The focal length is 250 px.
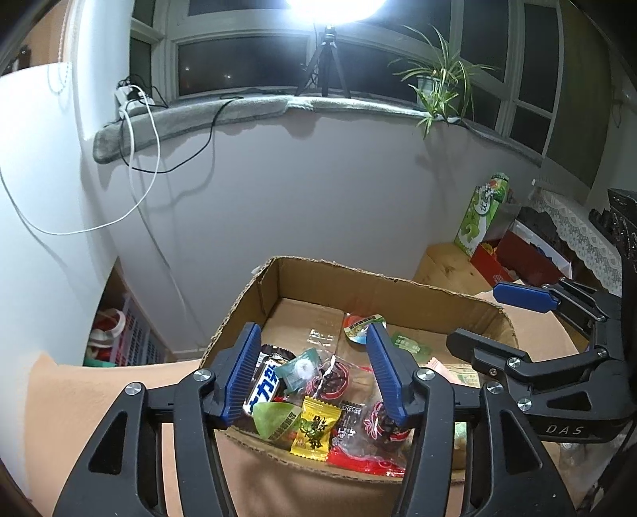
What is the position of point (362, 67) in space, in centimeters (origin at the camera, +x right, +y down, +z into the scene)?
(24.9, -103.0, 95.6)

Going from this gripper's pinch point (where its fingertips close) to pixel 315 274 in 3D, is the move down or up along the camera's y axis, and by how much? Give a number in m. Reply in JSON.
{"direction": "up", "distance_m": 0.025}

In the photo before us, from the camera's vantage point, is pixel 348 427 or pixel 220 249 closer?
pixel 348 427

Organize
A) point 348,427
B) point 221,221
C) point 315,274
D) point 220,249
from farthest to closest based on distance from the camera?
point 220,249
point 221,221
point 315,274
point 348,427

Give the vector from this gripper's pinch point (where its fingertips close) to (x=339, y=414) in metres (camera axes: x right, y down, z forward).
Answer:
(0.017, 0.071, 0.016)

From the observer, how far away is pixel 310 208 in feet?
1.886

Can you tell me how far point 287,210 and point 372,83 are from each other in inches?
41.10

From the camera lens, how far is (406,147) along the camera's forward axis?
52.8cm

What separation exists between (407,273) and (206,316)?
71.7cm

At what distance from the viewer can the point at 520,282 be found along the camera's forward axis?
0.329 m

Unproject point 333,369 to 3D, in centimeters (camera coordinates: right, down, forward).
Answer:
(1.4, 7.9, 17.2)

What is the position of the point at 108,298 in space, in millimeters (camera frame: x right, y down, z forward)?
(-579, 99, 502)

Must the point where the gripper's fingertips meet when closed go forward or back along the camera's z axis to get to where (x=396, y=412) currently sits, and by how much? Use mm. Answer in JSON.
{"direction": "back", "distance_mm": 67}

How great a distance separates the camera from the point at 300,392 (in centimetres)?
16.7

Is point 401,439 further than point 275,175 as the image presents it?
No

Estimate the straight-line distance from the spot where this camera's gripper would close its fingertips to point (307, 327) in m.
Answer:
0.117

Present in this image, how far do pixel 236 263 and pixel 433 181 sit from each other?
598 mm

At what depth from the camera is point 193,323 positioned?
71.9cm

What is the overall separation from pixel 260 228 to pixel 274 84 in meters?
0.885

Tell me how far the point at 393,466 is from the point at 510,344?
0.161m

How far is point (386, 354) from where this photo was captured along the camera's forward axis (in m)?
0.088

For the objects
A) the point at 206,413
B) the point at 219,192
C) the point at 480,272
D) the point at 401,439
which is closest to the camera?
the point at 206,413

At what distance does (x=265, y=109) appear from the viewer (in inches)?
15.53

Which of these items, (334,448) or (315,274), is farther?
(315,274)

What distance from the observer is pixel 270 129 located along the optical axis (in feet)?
1.410

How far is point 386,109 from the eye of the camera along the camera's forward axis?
45.1cm

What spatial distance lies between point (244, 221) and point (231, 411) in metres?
0.525
